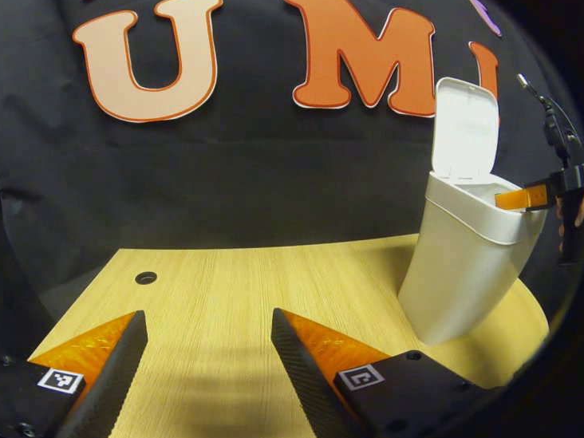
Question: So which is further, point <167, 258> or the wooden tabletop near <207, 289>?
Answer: Point <167, 258>

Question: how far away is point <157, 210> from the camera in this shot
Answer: 52.2 centimetres

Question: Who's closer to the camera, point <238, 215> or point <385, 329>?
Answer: Point <385, 329>

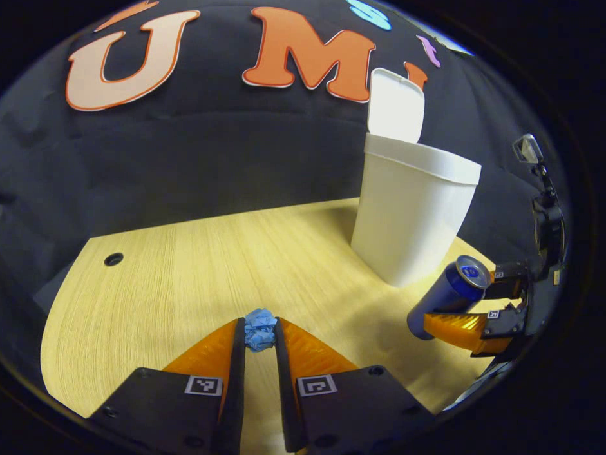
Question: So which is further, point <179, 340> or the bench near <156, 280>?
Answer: The bench near <156, 280>

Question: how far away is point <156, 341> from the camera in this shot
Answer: 19.4 centimetres

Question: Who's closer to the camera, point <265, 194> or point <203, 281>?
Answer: Point <203, 281>

